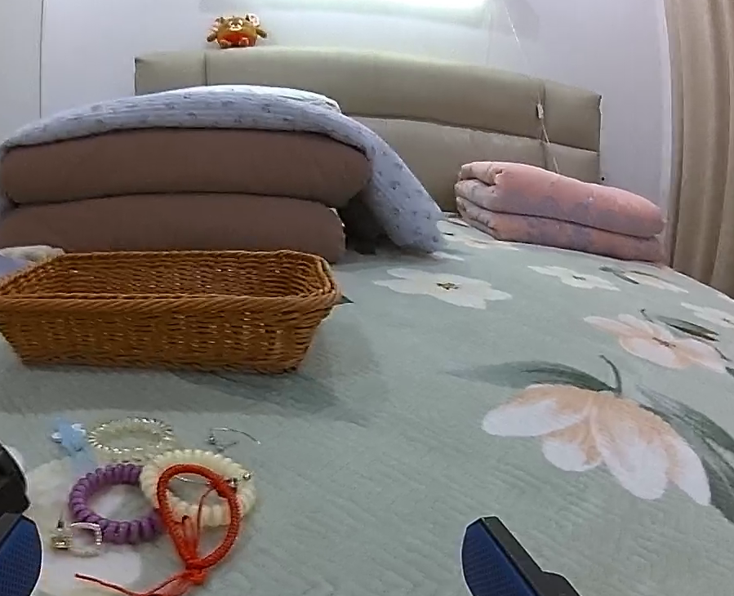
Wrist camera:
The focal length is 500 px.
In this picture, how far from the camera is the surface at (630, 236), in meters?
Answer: 1.400m.
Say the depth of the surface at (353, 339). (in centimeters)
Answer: 45.8cm.
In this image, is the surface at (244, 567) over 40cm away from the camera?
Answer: Nope.
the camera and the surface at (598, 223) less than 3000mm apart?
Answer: Yep.
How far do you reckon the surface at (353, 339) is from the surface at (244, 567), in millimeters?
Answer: 291mm.
